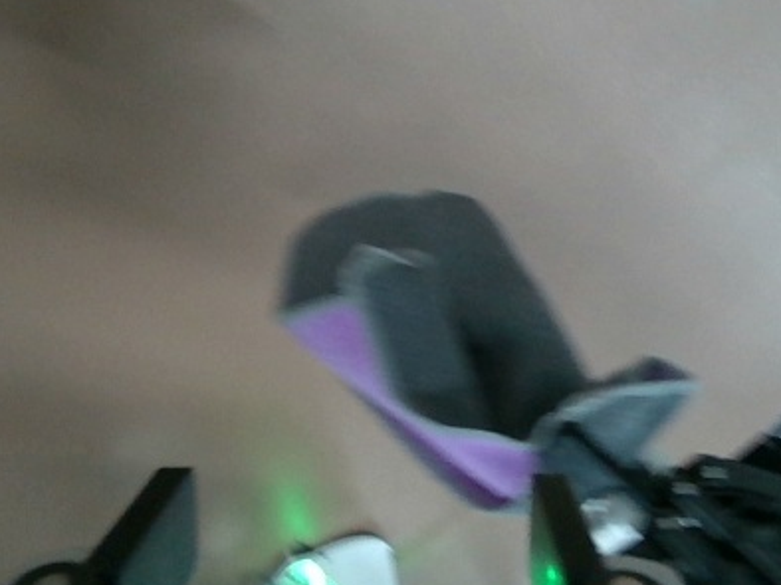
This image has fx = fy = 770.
**Question:** How far forward until the jaws are level with the towel located at (x=425, y=302)? (Unit: m) Round it. Digits only.
**Answer:** 0.15

**Question:** Which vertical way does the arm shift, in its camera's picture, to aim straight at the towel located at (x=425, y=302)?
**Answer:** up

**Question:** Which way is the towel located at (x=425, y=302), left or right of the gripper jaws?
**Answer:** right

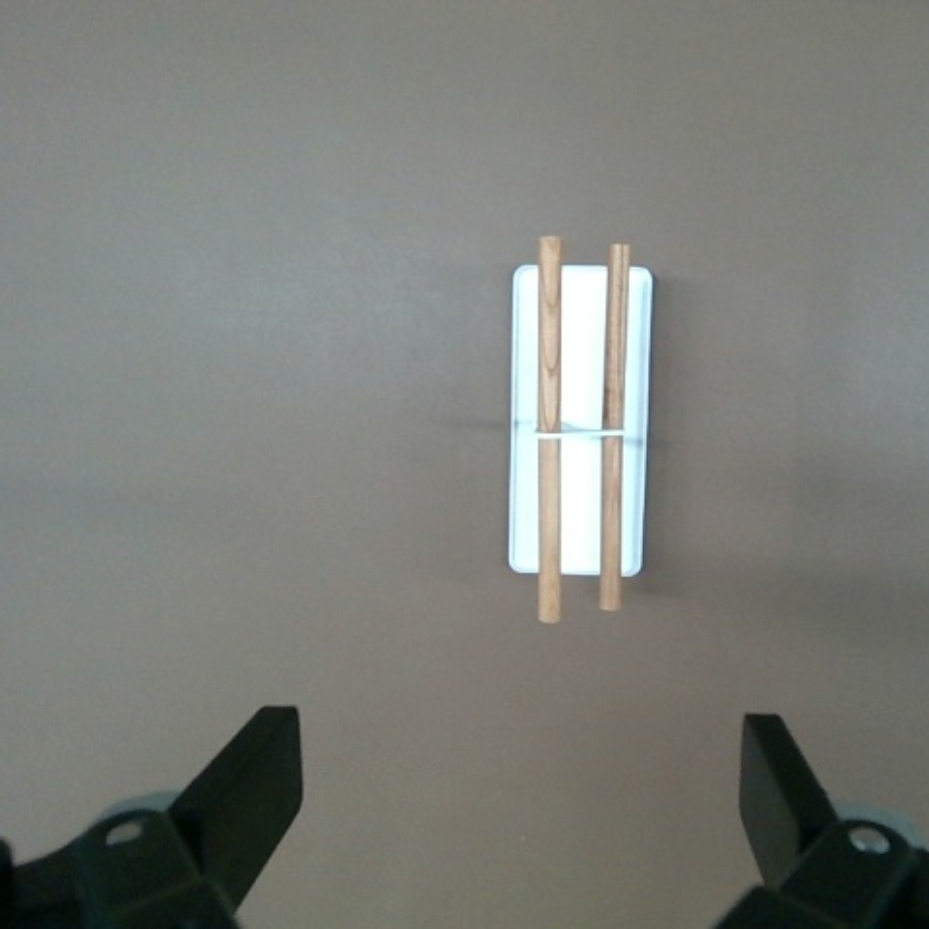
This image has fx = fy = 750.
**Question:** How far forward until the jaws are level with the rack located at (x=583, y=347)? (Unit: m) Round it. Digits only.
**Answer:** 0.43

**Question:** Which vertical way does the arm shift, in its camera's picture, to aim straight at the rack located at (x=583, y=347)?
**Answer:** up

**Question:** Which way is the rack located at (x=583, y=347), left or right of the gripper jaws?
**Answer:** right

